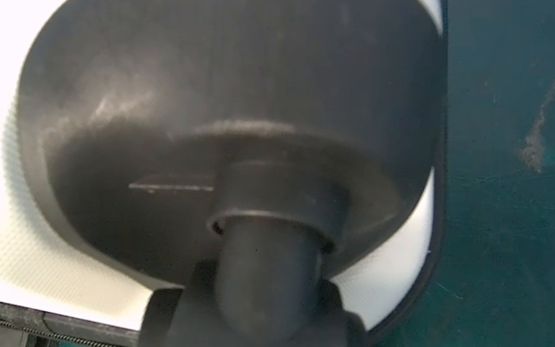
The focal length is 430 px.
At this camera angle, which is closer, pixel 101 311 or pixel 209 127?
pixel 209 127

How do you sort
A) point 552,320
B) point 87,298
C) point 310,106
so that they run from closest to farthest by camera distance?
point 310,106 < point 87,298 < point 552,320

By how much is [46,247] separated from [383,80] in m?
0.080

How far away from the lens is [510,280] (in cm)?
25.6

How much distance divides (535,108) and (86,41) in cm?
28.7

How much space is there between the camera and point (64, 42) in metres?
0.076

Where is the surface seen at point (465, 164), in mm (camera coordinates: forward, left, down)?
(286, -113, -3)

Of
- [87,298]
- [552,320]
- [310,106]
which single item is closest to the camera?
[310,106]

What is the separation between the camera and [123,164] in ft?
0.229

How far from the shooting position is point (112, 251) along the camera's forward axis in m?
0.080

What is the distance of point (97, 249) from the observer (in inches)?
3.15

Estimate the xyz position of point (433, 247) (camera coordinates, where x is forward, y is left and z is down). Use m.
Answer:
(0.120, -0.041, 0.019)

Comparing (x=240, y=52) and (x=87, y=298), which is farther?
(x=87, y=298)

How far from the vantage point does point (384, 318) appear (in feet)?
0.394

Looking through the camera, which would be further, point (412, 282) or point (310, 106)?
point (412, 282)

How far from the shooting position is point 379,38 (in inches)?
2.66

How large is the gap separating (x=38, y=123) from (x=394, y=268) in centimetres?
8.5

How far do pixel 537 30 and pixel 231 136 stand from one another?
31.0 cm

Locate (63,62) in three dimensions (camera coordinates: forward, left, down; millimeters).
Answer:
(75, 38, -18)

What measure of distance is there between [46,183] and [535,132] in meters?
0.287

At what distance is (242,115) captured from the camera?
62 mm

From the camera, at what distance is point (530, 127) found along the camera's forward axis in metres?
0.287
